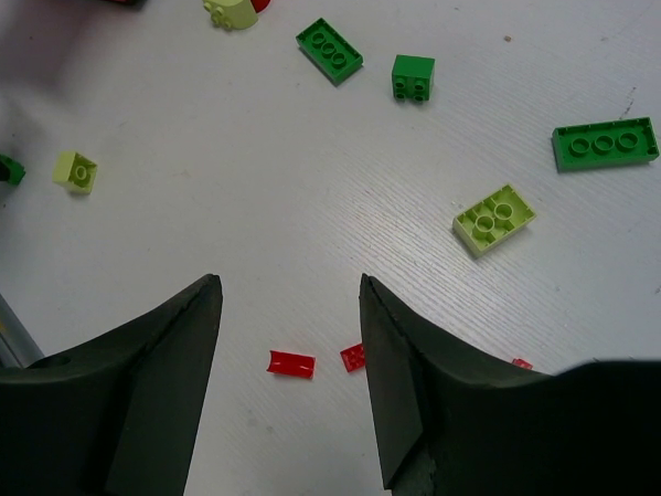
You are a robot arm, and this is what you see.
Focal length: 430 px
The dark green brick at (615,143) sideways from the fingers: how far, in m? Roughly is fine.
right 0.23 m

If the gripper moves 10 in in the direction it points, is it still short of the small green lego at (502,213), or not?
nope

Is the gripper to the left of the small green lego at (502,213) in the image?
yep

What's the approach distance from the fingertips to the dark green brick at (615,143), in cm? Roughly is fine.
approximately 18 cm

